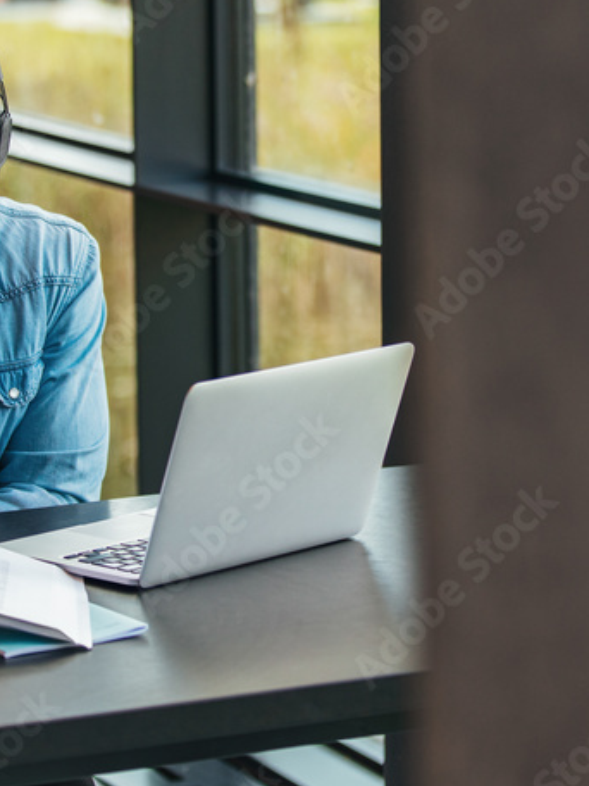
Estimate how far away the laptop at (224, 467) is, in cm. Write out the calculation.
Edge pixels: (3, 543), (386, 449)
Real size ~ 36.0 cm
Size in the image = sqrt((386 - 3)**2 + (543 - 449)**2) = 394 px
Focal length ~ 1790 px
Depth = focal length * real size / size in the image = 1790 * 36.0 / 394 = 163.6 cm
